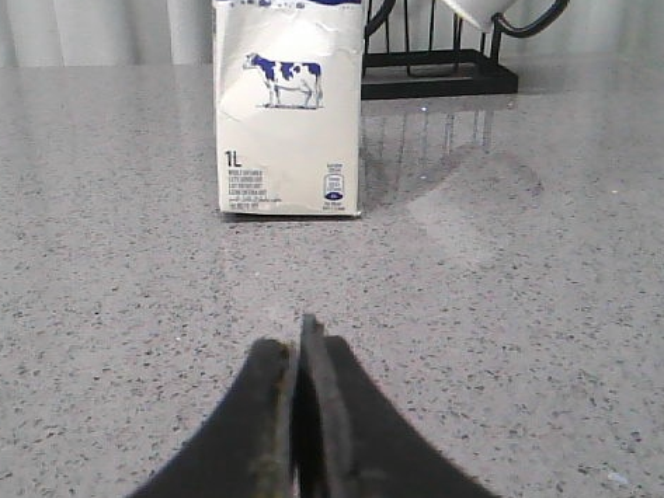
Tell me how much more distant the milk seen at column 288, row 70 is than pixel column 110, row 361. (Unit: cm) No need to be exact.
Answer: 7 cm.
How far from pixel column 427, row 288 is the milk seen at column 288, row 70, in cm? No need to be exact.
Answer: 12 cm.
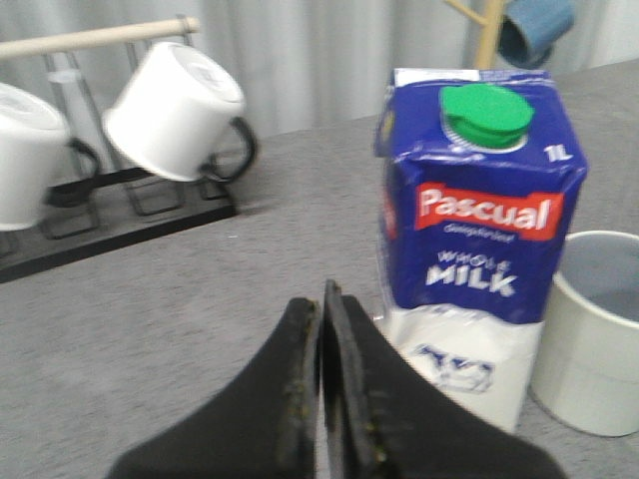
Tell me how much more distant the grey speckled table seen at column 181, row 300 is than the milk seen at column 478, row 250. (Unit: cm) No need to be exact.
Answer: 20 cm.
How far from the milk seen at column 478, row 250 is the grey speckled table seen at column 181, row 300, in cm? No need to be exact.
Answer: 27 cm.
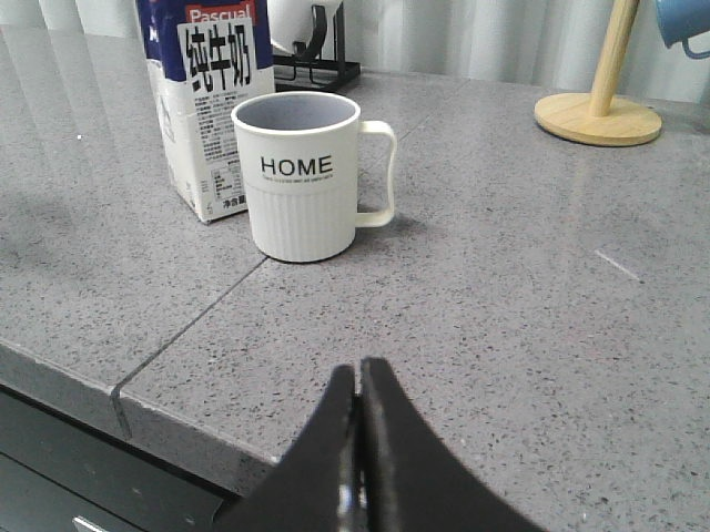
Tell me how much more distant the wooden stand seen at column 599, row 111 is than pixel column 156, row 421. (Unit: cm) No need to be exact.
Answer: 30 cm.
How far from pixel column 541, row 172 is pixel column 156, row 421, in cm? No need to be exact.
Answer: 38 cm.
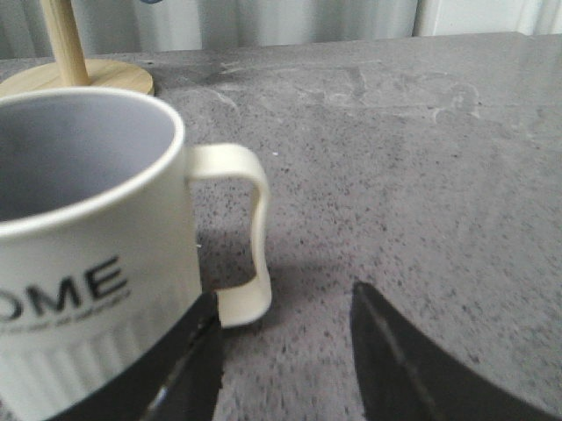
Tell me how much more distant pixel column 232, row 196 is than the cup seen at column 84, row 254. (Unit: cm) No need to be exact.
Answer: 17 cm.
How far from the cup seen at column 84, row 254 is pixel column 232, row 196, in cm? No need to be exact.
Answer: 17 cm.
